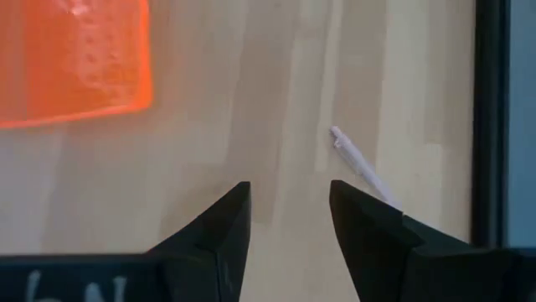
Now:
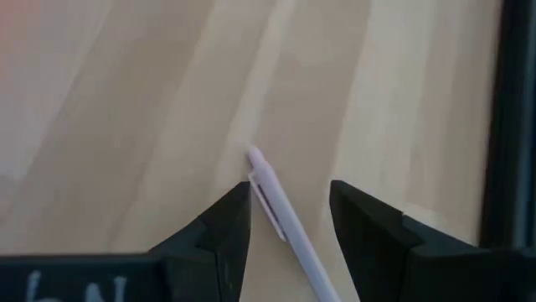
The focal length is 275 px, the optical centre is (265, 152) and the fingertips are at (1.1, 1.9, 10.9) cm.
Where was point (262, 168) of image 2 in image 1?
[341, 138]
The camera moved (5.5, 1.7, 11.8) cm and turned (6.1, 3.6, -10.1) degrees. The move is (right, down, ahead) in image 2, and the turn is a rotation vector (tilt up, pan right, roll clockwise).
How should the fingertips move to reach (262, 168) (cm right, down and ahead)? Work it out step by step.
Match in image 1: (341, 138)
Lens distortion: small
With the camera's turn undone = (341, 138) rotated by (-6.1, -3.6, 10.1) degrees = (322, 179)
Shift in x = 322 - 262 = 60 px
Pixels from centre = 322 - 265 = 57 px
Depth = (focal length × move right - pixels from centre × move ahead) / shift = (275 × 5.5 - 57 × 11.8) / 60 = (1512.5 - 672.6) / 60 = 839.9 / 60 = 14.0 cm
Right of the camera = (x - centre x) × depth / focal length = (262 - 265) × 14.0 / 275 = -0.2 cm
Down from the camera = (y - centre y) × depth / focal length = (168 - 152) × 14.0 / 275 = 0.8 cm
From the fingertips = (right, down, depth) - fingertips = (-0.2, 0.8, 14.0) - (1.1, 1.9, 10.9) = (-1.3, -1.1, 3.1) cm
Between the fingers? no
